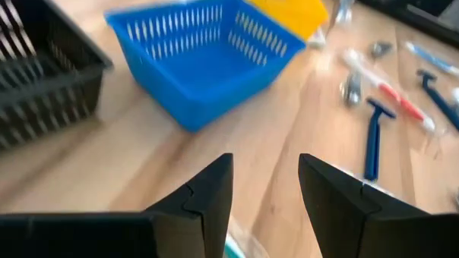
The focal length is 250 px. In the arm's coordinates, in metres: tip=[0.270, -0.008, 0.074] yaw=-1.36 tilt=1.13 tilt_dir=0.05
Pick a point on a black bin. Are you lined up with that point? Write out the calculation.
Black bin: at (55, 64)
Spot straight below the gripper: (220, 232)
Gap right in the image: about -0.156 m
Gap up in the image: about 0.117 m
Image right, in the arm's axes = (cos(yaw), sin(yaw)) = (cos(-1.36), sin(-1.36)) = (0.209, -0.978)
Image up, in the arm's axes = (-sin(yaw), cos(yaw)) = (0.978, 0.209)
Move = gap right * image right + gap up * image up = -0.156 * (0.209, -0.978) + 0.117 * (0.978, 0.209) = (0.082, 0.177) m
New position = tip + move = (0.270, -0.008) + (0.082, 0.177) = (0.352, 0.169) m
Distance to move = sqrt(0.082^2 + 0.177^2) = 0.195 m
Lined up (within 0.02 m)? 0.195 >= 0.02, so no
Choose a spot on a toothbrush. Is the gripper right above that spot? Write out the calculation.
Toothbrush: at (352, 56)
Spot straight below the gripper: (220, 232)
Gap right in the image: about 0.193 m
Gap up in the image: about 0.289 m
Image right, in the arm's axes = (cos(yaw), sin(yaw)) = (cos(-1.36), sin(-1.36)) = (0.209, -0.978)
Image up, in the arm's axes = (-sin(yaw), cos(yaw)) = (0.978, 0.209)
Move = gap right * image right + gap up * image up = 0.193 * (0.209, -0.978) + 0.289 * (0.978, 0.209) = (0.323, -0.128) m
New position = tip + move = (0.270, -0.008) + (0.323, -0.128) = (0.593, -0.136) m
Distance to move = sqrt(0.323^2 + (-0.128)^2) = 0.347 m
Lined up (within 0.02 m)? 0.347 >= 0.02, so no
